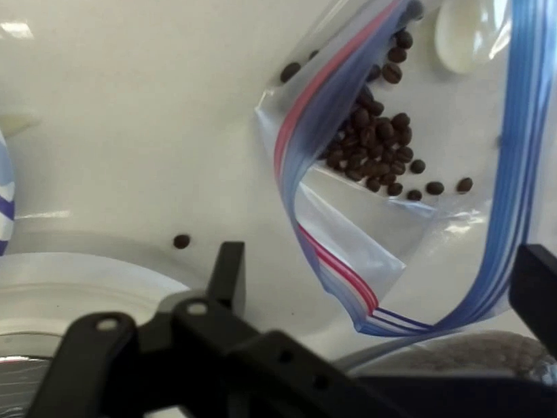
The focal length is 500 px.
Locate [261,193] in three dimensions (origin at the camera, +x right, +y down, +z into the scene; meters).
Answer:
(-0.008, -0.008, 0.248)

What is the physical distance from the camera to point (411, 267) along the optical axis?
0.308 metres

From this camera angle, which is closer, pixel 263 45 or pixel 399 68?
pixel 263 45

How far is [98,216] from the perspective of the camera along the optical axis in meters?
0.227

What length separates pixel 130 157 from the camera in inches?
8.66

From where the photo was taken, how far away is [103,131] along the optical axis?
0.695 ft

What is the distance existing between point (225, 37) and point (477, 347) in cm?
22.5

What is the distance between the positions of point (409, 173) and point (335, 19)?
3.78 inches

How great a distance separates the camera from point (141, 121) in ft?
0.704

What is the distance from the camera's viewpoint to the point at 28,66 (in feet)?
0.633

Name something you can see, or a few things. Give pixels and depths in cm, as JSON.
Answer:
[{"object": "loose bean", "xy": [181, 242], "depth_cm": 24.4}]

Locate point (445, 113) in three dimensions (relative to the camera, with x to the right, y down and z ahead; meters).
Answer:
(0.088, -0.050, 0.262)

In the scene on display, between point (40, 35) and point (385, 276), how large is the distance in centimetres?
21.5

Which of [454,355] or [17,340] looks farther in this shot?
[454,355]

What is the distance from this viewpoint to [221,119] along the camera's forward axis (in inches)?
8.85

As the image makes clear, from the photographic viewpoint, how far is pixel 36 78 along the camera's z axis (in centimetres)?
19.6

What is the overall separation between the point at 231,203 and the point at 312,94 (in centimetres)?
8.8

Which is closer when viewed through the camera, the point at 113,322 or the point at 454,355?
the point at 113,322
